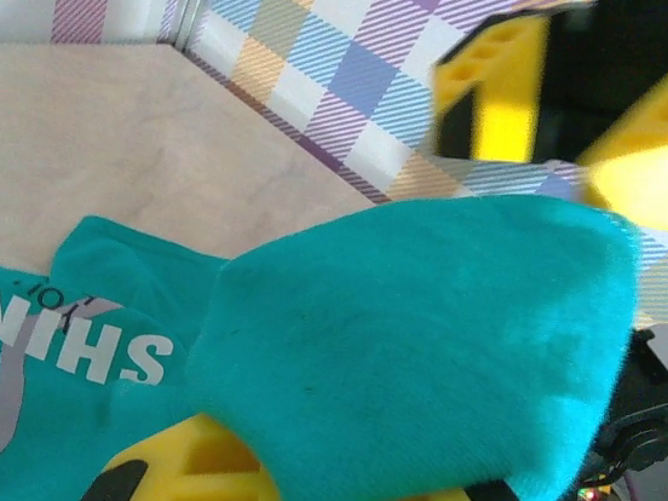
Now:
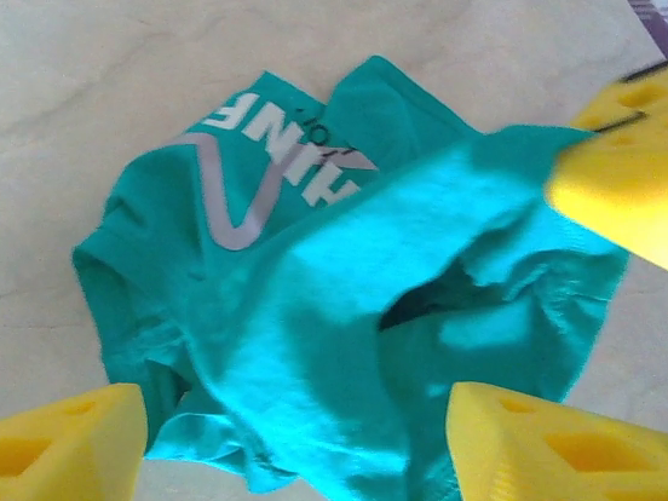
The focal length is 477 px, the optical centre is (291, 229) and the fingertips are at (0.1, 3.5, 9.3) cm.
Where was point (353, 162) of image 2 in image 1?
[100, 308]
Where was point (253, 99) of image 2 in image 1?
out of view
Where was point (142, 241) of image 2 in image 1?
out of view
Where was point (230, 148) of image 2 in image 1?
out of view
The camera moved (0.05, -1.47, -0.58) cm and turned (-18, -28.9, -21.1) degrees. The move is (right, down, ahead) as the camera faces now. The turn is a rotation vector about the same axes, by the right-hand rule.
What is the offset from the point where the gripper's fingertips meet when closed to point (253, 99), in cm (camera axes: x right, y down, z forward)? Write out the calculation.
Match in image 1: out of view, so can't triangulate
Depth by eye ≈ 28.7 cm
Right of the camera = (x − centre x) × depth / focal length = (253 − 291) × 28.7 / 477 = -2.3 cm
Down from the camera = (y − centre y) × depth / focal length = (99 − 229) × 28.7 / 477 = -7.8 cm
From the fingertips = (right, down, depth) − fingertips = (-2.3, -7.8, 28.7) − (0.1, 3.5, 9.3) = (-2.4, -11.3, 19.4) cm
Would the fingertips close on that exact spot? no
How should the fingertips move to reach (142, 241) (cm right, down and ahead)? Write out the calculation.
Match in image 1: out of view, so can't triangulate
Depth by eye ≈ 25.3 cm
Right of the camera = (x − centre x) × depth / focal length = (142 − 291) × 25.3 / 477 = -7.9 cm
Down from the camera = (y − centre y) × depth / focal length = (241 − 229) × 25.3 / 477 = 0.6 cm
From the fingertips = (right, down, depth) − fingertips = (-7.9, 0.6, 25.3) − (0.1, 3.5, 9.3) = (-8.0, -2.9, 16.0) cm
Would the fingertips close on that exact spot? no
